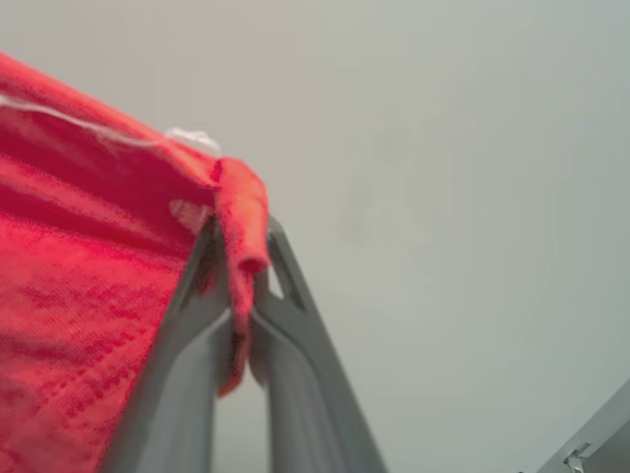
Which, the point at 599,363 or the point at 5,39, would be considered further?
the point at 599,363

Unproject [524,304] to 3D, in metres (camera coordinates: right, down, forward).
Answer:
(0.169, 0.054, 0.482)

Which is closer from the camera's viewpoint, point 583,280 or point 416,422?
point 583,280

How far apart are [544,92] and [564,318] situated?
0.658 feet

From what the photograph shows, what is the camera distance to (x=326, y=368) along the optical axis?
0.239 ft

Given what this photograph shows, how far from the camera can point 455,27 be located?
0.361 meters

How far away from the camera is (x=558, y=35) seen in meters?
0.360

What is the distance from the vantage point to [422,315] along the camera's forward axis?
1.630 feet

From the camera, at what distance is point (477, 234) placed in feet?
1.470

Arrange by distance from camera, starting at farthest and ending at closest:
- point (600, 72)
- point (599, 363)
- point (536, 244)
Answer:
1. point (599, 363)
2. point (536, 244)
3. point (600, 72)

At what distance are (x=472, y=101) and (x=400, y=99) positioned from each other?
48 millimetres

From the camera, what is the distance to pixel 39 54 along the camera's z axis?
1.259 ft

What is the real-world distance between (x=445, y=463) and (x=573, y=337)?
0.662 ft

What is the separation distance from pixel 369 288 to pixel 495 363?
0.136m

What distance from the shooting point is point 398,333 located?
51.2 cm

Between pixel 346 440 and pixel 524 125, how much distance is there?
37.4 centimetres

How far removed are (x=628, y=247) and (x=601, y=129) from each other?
0.337ft

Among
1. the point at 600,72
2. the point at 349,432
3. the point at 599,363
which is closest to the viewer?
the point at 349,432

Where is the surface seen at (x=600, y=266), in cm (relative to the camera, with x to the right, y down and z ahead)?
(21.7, 2.1, 45.5)

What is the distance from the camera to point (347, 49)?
0.373 metres

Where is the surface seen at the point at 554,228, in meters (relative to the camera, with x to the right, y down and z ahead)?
(0.178, -0.008, 0.439)

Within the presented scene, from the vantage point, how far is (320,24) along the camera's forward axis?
0.364 meters

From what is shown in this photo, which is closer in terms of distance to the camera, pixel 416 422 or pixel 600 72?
pixel 600 72
